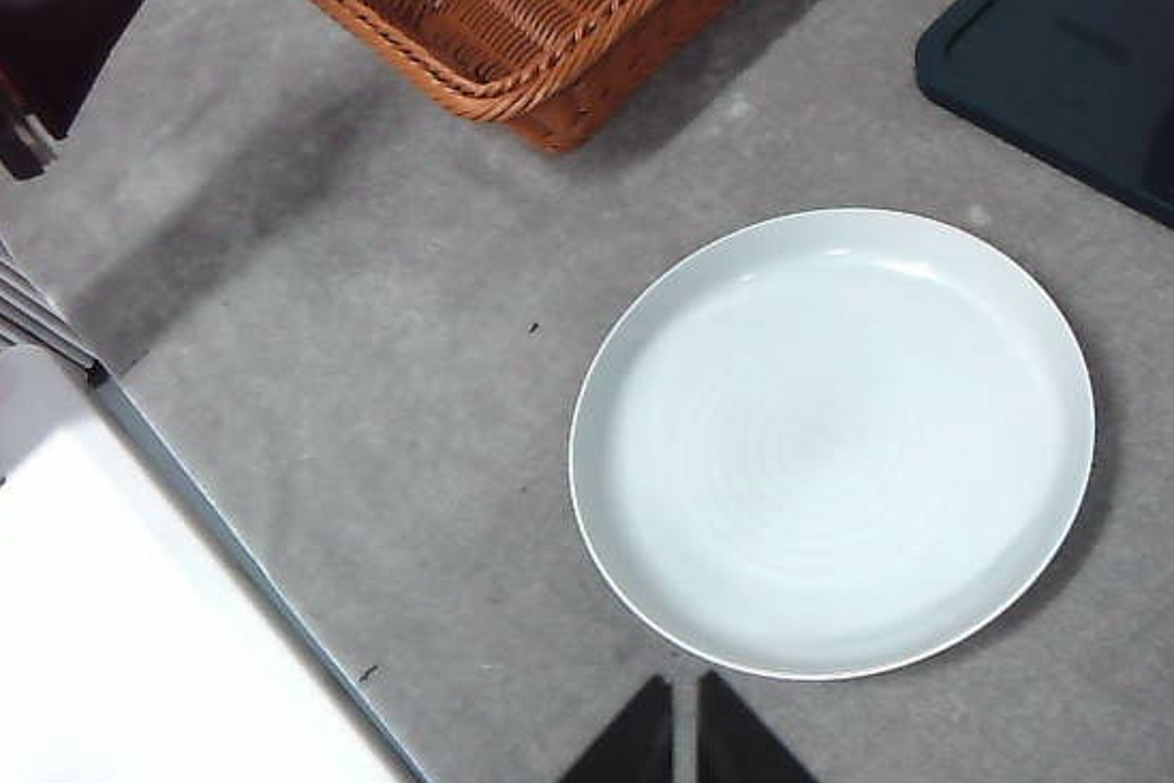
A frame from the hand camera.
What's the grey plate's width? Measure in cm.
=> 18.5 cm
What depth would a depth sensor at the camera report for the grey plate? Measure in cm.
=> 35.5 cm
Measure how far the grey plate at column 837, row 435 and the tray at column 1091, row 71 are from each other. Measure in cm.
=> 18.6 cm
